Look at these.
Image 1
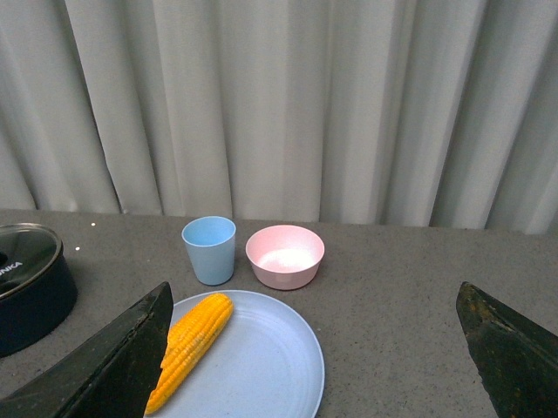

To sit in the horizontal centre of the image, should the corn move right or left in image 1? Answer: right
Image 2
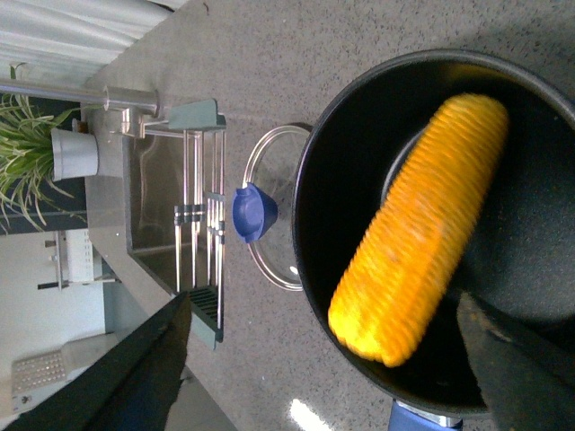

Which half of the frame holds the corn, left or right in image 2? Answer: right
